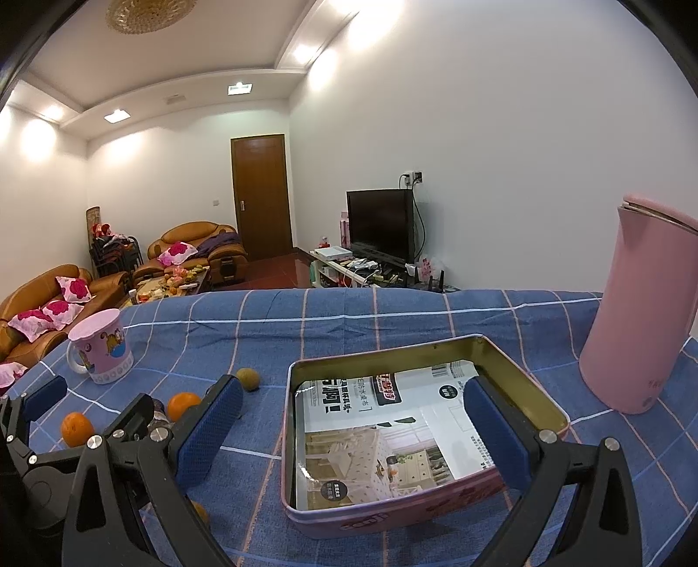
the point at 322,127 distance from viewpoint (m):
2.6
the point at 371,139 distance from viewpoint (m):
1.9
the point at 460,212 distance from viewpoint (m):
1.3
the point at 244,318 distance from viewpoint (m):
0.3
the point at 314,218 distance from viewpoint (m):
3.4
